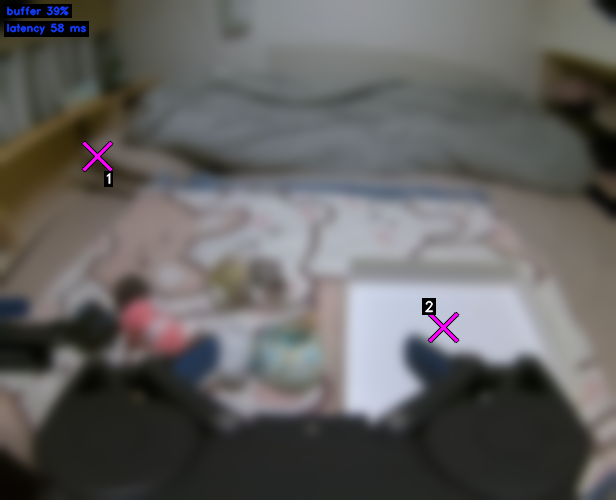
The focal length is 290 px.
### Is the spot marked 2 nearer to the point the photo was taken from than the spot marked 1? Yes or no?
Yes.

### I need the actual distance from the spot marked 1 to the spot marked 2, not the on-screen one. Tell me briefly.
The distance separating the spot marked 1 and the spot marked 2 is roughly 108.3 cm.

